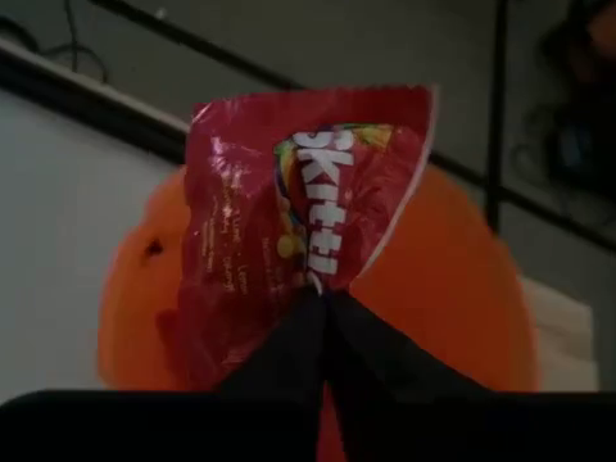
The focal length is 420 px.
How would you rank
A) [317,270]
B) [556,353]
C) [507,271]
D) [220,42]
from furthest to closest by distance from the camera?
[220,42]
[556,353]
[507,271]
[317,270]

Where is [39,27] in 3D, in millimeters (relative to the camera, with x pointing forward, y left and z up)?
(1301, 873, 660)

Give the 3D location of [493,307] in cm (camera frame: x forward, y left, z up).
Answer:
(19.7, -8.5, -3.5)

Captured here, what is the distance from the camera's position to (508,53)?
88.62 inches

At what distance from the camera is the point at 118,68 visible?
133.9 centimetres

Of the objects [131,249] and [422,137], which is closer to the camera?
[422,137]

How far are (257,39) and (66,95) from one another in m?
1.48

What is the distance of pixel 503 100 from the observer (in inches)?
80.10

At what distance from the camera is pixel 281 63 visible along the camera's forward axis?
5.304 ft

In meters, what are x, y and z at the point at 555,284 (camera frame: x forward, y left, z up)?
(1.629, -0.936, -0.203)

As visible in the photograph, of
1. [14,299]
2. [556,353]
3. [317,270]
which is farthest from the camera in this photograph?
[556,353]

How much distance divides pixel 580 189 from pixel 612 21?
2.853ft

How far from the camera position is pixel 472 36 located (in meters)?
2.20

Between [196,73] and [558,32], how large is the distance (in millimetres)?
2034

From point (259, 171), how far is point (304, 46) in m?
1.75

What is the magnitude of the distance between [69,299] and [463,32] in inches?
94.71

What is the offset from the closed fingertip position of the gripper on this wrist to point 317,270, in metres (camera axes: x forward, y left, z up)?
(-0.003, 0.002, 0.009)

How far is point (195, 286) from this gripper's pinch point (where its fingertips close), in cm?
3.9

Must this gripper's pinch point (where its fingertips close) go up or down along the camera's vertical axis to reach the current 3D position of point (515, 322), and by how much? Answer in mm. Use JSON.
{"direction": "down", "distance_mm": 23}

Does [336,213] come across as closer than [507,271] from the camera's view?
Yes

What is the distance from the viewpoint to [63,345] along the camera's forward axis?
23.6 centimetres

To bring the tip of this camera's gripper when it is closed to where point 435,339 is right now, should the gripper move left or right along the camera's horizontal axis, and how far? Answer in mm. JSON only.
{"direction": "right", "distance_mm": 55}

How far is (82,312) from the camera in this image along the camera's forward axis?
24.8 centimetres

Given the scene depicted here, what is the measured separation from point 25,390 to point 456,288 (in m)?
0.23

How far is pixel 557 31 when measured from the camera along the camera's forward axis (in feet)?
7.70

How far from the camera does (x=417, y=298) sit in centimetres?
20.4
